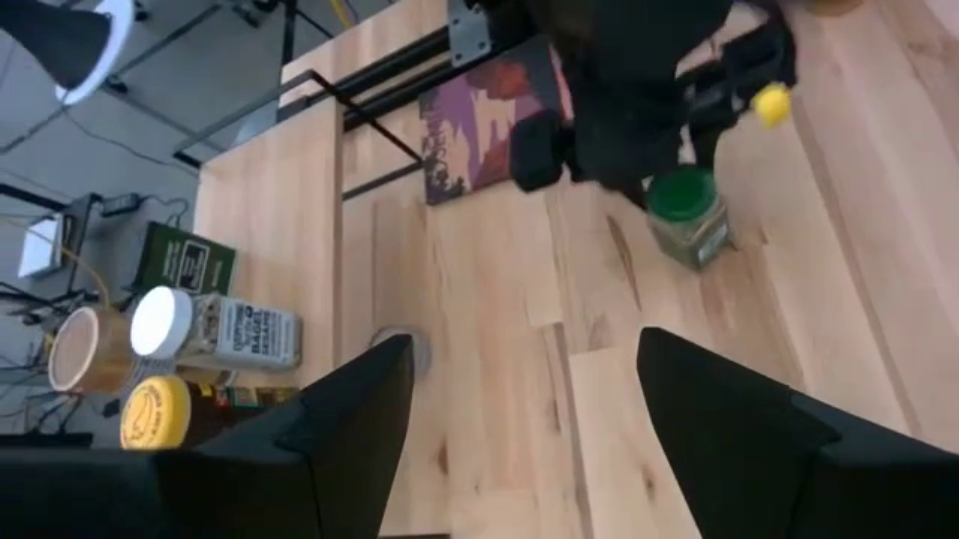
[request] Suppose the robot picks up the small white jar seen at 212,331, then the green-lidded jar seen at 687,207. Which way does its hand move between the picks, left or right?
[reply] Right
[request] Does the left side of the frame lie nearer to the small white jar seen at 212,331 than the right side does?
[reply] Yes
